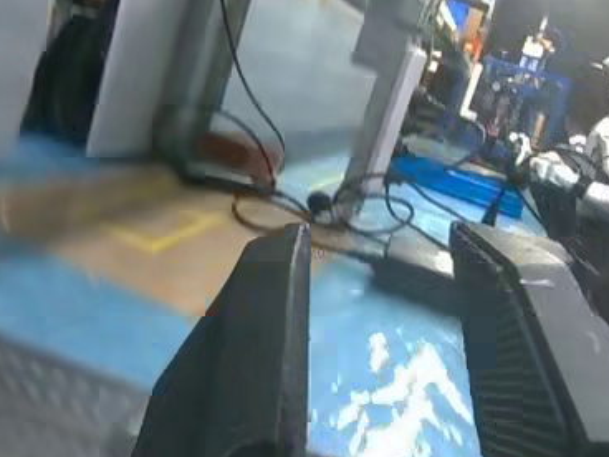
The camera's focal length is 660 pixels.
Measured from the camera, the closer of pixel (x=220, y=348) and pixel (x=131, y=274) is pixel (x=220, y=348).
Measured from the camera, the closer of pixel (x=128, y=237) and pixel (x=477, y=242) is pixel (x=477, y=242).
Measured from the camera, the closer of pixel (x=285, y=391) and pixel (x=260, y=245) is pixel (x=285, y=391).
The estimated depth of pixel (x=292, y=333) from the camera is 70 mm.
